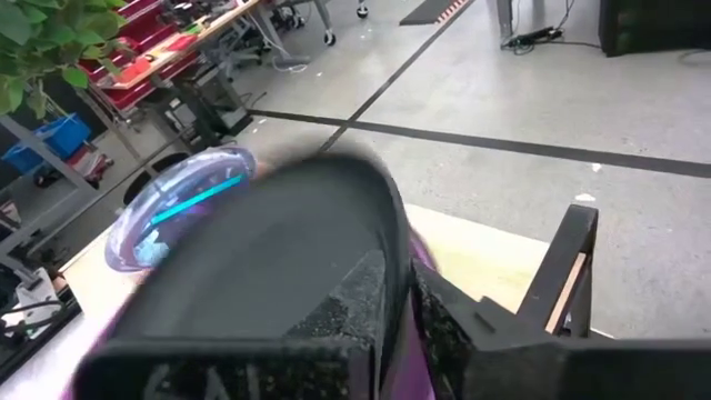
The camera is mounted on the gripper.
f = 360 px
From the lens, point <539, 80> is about 1.94 m away.
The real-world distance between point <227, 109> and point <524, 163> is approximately 2.26 m.
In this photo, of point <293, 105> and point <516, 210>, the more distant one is point <293, 105>.
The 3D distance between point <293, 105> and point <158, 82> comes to 0.99 m.
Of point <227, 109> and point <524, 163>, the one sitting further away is point <227, 109>.
